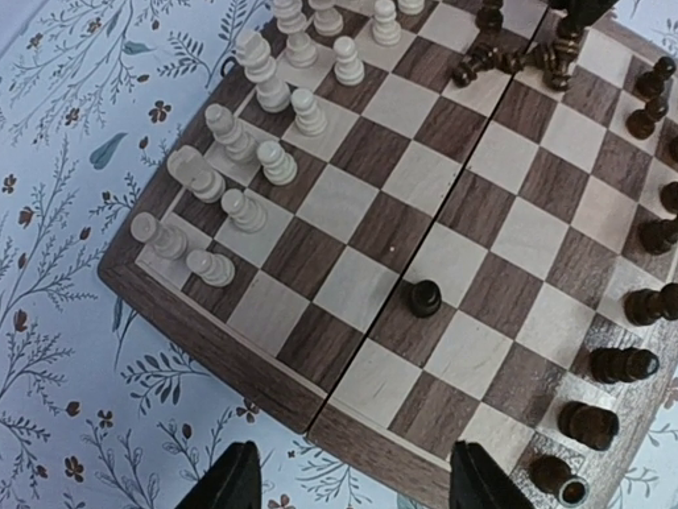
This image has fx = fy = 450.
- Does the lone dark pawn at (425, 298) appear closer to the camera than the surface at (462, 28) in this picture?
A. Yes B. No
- A.
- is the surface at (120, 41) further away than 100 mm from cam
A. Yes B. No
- A.
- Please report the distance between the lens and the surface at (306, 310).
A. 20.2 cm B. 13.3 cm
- A.
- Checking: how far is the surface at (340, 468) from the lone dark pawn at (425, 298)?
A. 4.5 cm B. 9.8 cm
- B.
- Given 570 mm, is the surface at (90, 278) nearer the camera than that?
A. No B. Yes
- B.
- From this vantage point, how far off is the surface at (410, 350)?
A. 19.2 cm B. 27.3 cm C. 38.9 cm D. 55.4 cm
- A.
